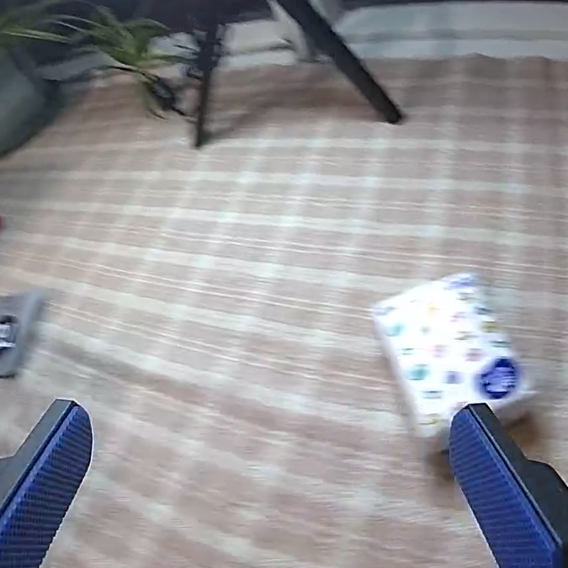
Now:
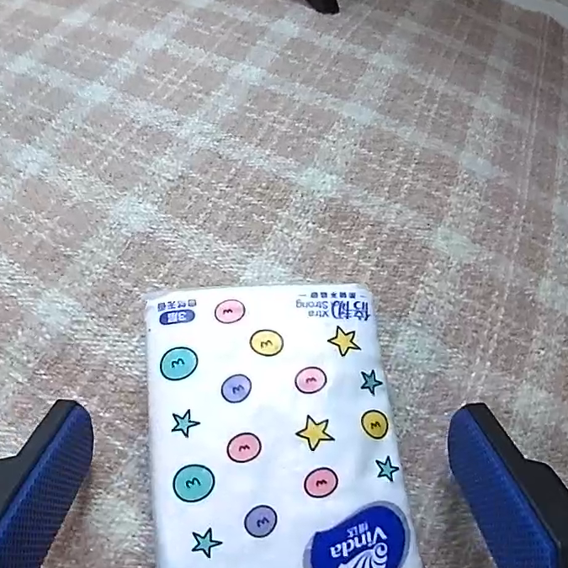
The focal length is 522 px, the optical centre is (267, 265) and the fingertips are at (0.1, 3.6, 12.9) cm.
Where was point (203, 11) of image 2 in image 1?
[325, 149]
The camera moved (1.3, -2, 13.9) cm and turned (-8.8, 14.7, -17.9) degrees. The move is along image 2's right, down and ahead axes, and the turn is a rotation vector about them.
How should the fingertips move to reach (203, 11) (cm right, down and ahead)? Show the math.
In image 1: (325, 149)
Lens distortion: too large to triangulate
Estimated depth ~ 22.7 cm
Right of the camera ~ -3.1 cm
Down from the camera ~ -12.2 cm
Offset = (right, down, depth) - fingertips = (-3.1, -12.2, 22.7) - (0.1, 3.6, 12.9) = (-3.2, -15.8, 9.8) cm
Between the fingers? no
